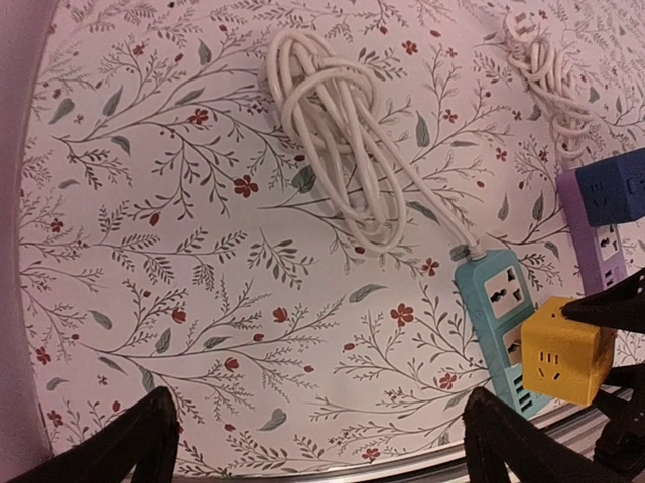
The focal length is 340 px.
Ranked by vertical place in the image, with rank 1 nearest the top edge, which of the teal power strip at pixel (491,282) or the dark blue socket cube at pixel (612,183) has the higher-numbered rank?
Answer: the teal power strip
In the camera's view, shifting the gripper which way, left or right, would widen the sideways gap to the purple power strip at pixel (599,249)?
Answer: left
In a mirrored copy of the camera image, which side of the purple power strip at pixel (599,249) would the teal power strip at pixel (491,282) appear on: left or right?
Answer: right
If the robot visits the teal power strip at pixel (491,282) first and then the dark blue socket cube at pixel (612,183), which way does it travel between them, left or right?
Answer: right
Annotating this image, I draw a line starting at the yellow socket cube at pixel (567,354) and ending at the gripper. Does it head left or right?
Answer: left
If a banner gradually covered the image from the bottom up, which of the teal power strip at pixel (491,282) or the dark blue socket cube at pixel (612,183) would be hidden first?
Answer: the teal power strip
